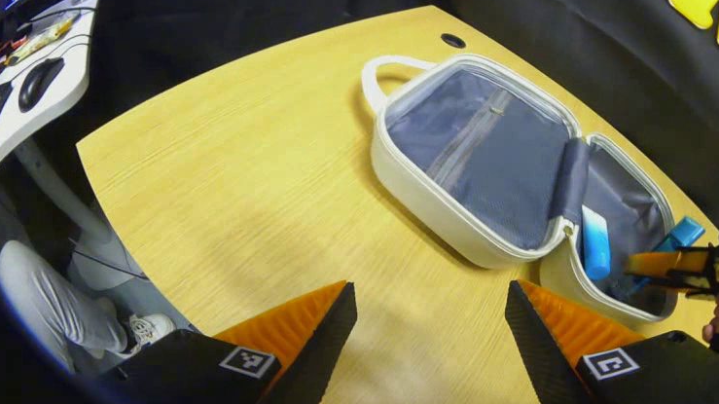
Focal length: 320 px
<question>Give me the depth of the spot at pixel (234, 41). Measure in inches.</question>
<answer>23.6</answer>
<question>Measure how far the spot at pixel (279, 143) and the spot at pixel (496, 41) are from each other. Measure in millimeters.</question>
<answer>568</answer>
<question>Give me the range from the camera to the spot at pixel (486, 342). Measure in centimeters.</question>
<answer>24.1</answer>
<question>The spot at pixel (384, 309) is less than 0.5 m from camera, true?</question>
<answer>Yes.</answer>
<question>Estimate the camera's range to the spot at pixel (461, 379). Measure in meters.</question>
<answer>0.219</answer>
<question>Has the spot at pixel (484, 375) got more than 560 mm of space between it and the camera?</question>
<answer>No.</answer>
